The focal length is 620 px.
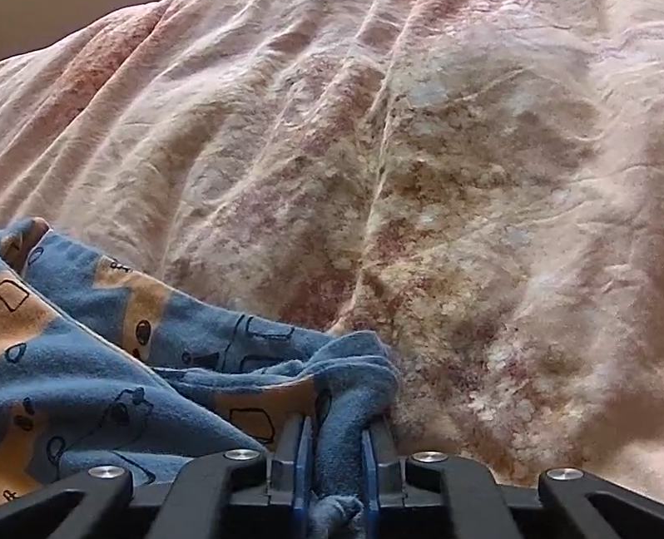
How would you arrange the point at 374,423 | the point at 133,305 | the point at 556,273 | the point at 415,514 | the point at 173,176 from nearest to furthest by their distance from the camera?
the point at 415,514
the point at 374,423
the point at 556,273
the point at 133,305
the point at 173,176

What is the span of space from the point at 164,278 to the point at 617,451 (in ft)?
0.561

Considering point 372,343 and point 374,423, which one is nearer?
point 374,423

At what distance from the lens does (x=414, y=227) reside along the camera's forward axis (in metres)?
0.207

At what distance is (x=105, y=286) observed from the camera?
0.753 feet

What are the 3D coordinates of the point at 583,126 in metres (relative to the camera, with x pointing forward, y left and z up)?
(0.202, -0.087, 0.050)

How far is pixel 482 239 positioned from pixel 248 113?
139 mm

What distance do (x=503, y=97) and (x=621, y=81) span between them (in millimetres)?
45

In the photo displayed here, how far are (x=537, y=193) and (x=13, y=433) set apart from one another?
6.99 inches

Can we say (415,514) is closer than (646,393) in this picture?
Yes

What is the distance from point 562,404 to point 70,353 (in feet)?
0.473

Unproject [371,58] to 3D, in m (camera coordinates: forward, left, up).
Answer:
(0.276, -0.018, 0.097)

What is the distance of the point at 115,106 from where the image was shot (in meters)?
0.334

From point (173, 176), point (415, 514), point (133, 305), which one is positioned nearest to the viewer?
point (415, 514)

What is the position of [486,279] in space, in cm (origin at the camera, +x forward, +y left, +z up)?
(18.5, -4.7, -0.3)

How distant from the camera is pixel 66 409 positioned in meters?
0.154

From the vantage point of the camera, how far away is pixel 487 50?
0.775 ft

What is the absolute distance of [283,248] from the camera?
0.718 ft

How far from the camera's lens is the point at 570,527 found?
0.237 ft

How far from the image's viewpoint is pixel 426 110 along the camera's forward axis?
230 millimetres

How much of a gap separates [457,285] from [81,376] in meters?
0.114

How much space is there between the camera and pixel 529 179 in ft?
0.661

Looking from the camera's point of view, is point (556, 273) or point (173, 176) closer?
point (556, 273)
